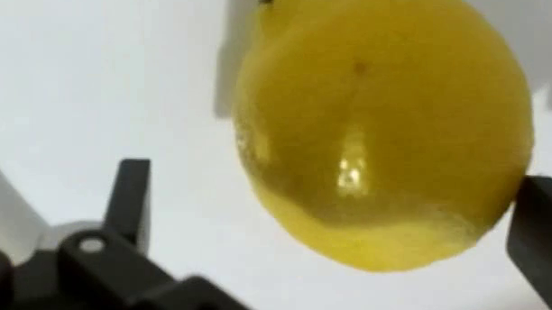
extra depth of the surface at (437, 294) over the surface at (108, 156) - 3.2cm
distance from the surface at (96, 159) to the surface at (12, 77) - 3.3cm
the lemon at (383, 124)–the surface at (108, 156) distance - 8.4cm
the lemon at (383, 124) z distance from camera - 13.8cm
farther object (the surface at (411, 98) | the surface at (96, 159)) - the surface at (96, 159)
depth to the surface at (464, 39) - 14.4cm
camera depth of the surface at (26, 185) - 18.3cm
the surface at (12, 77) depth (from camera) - 17.2cm
